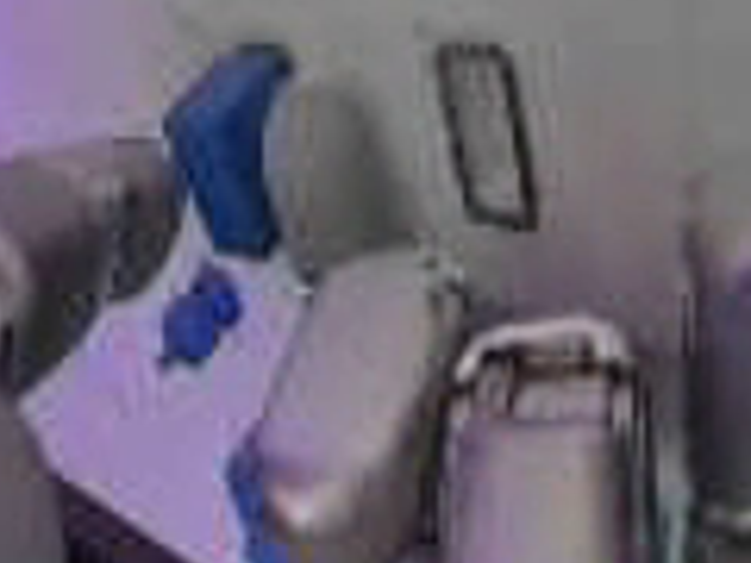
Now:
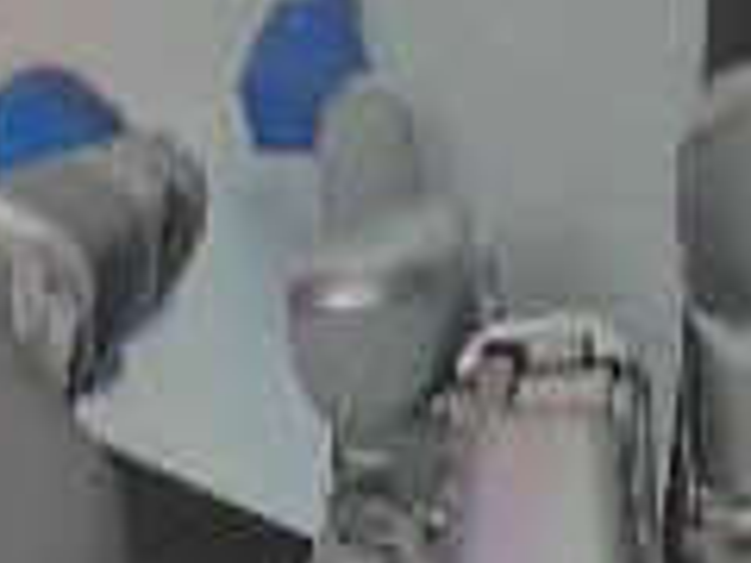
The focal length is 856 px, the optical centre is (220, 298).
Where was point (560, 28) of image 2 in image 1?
out of view
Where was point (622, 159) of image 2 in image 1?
out of view
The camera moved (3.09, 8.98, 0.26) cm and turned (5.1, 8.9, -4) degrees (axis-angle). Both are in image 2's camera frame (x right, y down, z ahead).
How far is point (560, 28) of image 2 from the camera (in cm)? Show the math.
Same point in image 1: out of view, so can't triangulate
Depth by eye ~ 12.3 cm
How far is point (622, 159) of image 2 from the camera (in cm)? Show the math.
Same point in image 1: out of view, so can't triangulate
Depth by eye ~ 12.6 cm
